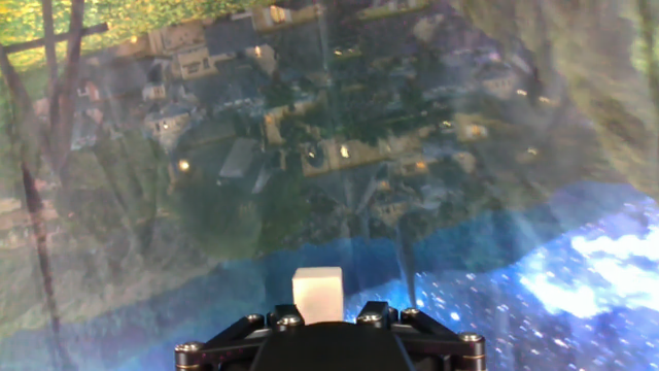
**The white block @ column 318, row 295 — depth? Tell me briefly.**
The estimated depth of the white block @ column 318, row 295 from the camera is 29 cm.

